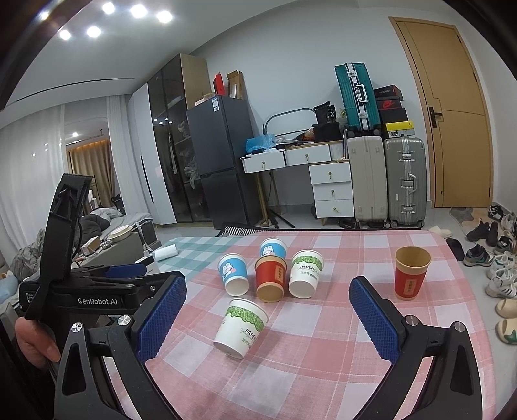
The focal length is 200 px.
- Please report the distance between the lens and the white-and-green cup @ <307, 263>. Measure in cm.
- 39.2 centimetres.
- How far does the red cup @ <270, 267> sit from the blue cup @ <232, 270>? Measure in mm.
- Roughly 88 millimetres.
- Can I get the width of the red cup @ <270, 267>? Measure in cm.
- I'd estimate 6.1 centimetres.
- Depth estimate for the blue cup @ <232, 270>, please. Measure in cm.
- 42.9 centimetres, roughly.
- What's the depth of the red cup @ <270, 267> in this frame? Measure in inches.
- 16.0 inches or so.
